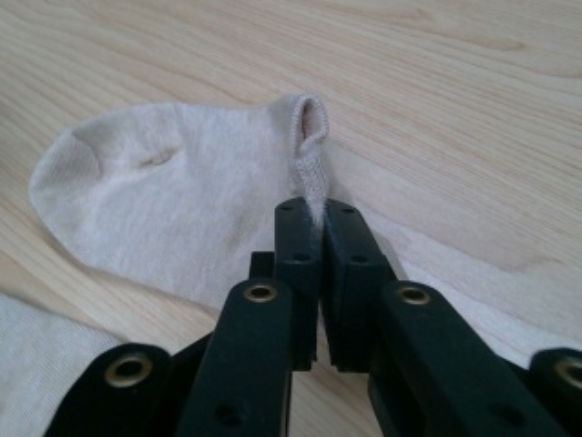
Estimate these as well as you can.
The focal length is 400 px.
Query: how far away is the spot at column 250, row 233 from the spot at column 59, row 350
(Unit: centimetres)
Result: 7.7 cm.
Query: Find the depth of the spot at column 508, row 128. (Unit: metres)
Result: 0.162 m.
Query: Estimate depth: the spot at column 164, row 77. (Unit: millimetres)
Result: 195 mm.
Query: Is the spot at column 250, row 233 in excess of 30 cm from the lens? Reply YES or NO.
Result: NO.
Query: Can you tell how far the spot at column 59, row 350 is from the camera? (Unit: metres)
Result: 0.134 m.
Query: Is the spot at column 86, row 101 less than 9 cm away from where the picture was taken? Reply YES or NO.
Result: NO.
